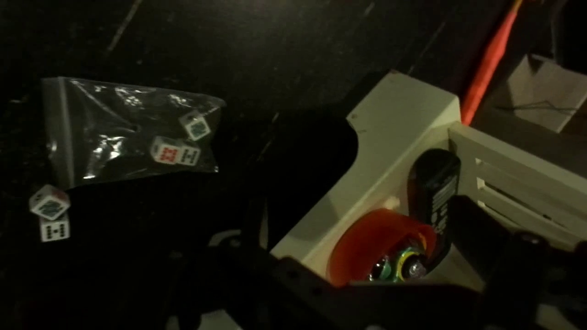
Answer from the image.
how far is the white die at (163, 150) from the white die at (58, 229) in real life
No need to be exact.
10 cm.

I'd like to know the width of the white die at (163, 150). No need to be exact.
2 cm.

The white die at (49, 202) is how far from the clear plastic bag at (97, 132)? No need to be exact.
6 cm.

